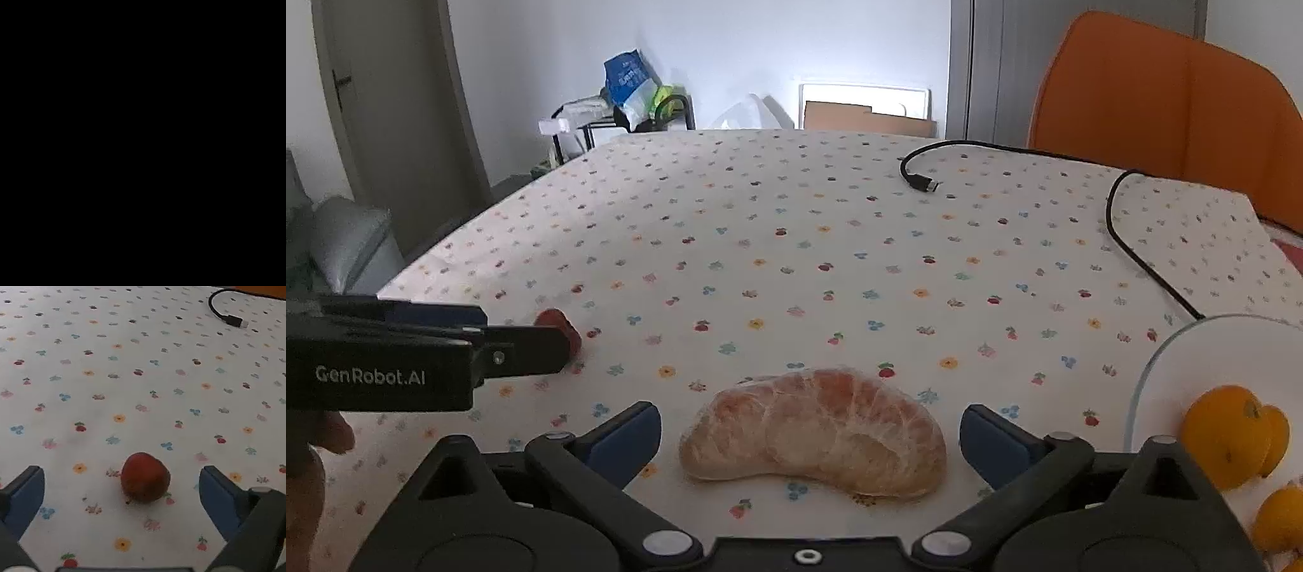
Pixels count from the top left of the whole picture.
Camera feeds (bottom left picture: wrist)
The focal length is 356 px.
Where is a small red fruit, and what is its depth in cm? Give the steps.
Pixel: (145, 478)
Opposite edges: (120, 474), (169, 483)
Size in pixels = √((169 − 120)² + (483 − 474)²) = 50 px
Actual size ≈ 2.4 cm
Distance = focal length × actual size ÷ size in pixels = 356 × 2.4 ÷ 50 = 17.1 cm
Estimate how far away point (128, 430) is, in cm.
21.5
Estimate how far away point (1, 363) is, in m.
0.250
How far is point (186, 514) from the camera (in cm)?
17.1
